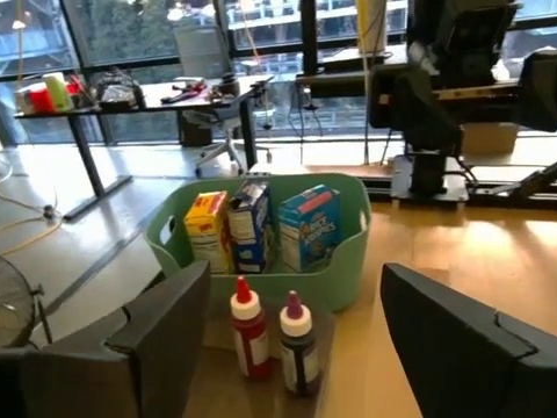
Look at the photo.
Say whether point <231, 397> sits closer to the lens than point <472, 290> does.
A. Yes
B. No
A.
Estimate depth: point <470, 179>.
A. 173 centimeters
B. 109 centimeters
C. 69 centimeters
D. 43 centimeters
C.
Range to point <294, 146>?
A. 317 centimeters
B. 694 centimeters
A.
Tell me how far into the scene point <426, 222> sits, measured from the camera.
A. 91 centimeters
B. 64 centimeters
B.
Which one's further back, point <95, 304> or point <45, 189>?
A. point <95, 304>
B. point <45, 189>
B.
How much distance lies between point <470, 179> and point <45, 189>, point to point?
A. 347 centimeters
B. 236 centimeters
A.
